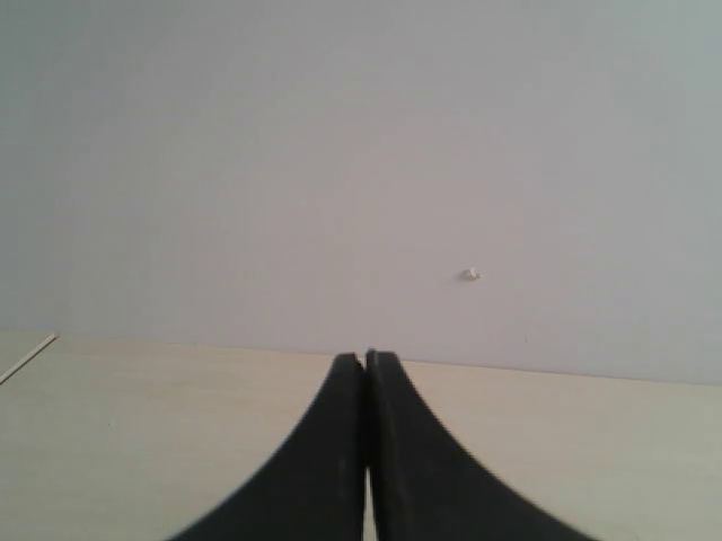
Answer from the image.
**How far away from the viewer does the point at (341, 344) sit? Tell me briefly.**
Looks like 73 cm.

**What's the camera's distance to the point at (522, 294)? Answer in a sentence.**
It's roughly 68 cm from the lens.

**Work out how far the point at (537, 427) is from the point at (229, 402). Tell me briefly.**
Looks like 34 cm.

